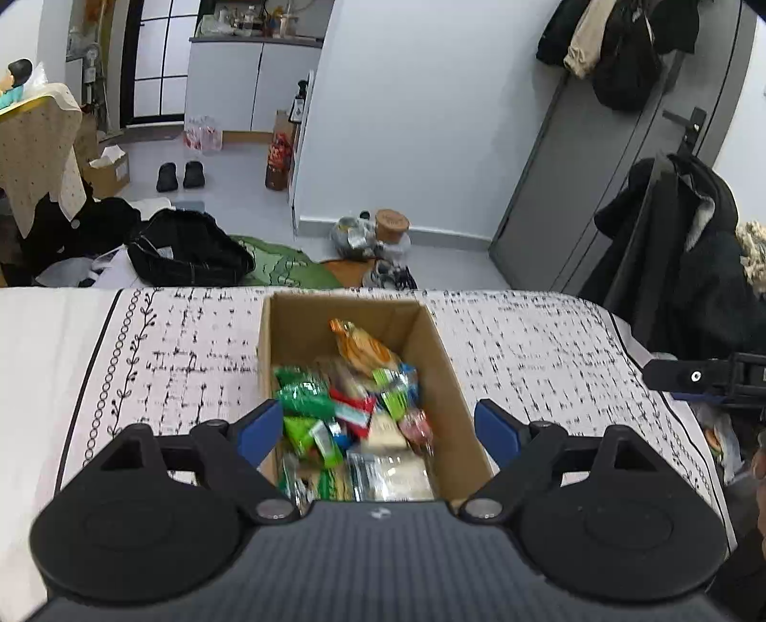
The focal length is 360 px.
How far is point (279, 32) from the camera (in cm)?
166.1
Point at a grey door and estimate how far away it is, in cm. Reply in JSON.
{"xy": [598, 167], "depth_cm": 101.4}
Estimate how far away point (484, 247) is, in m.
1.656
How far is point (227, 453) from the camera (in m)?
0.078
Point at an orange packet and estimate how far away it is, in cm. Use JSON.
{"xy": [366, 347], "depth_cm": 33.2}
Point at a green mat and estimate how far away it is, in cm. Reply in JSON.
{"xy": [287, 267], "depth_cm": 122.2}
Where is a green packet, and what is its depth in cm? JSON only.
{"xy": [304, 399], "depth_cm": 27.2}
